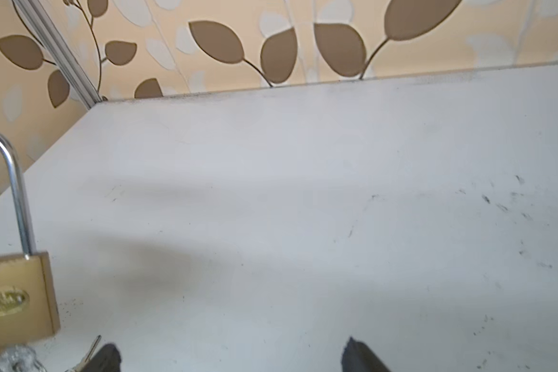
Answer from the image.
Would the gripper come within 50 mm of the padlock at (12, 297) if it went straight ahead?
no

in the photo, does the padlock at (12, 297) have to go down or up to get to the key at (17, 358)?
down

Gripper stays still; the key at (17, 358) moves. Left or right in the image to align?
right

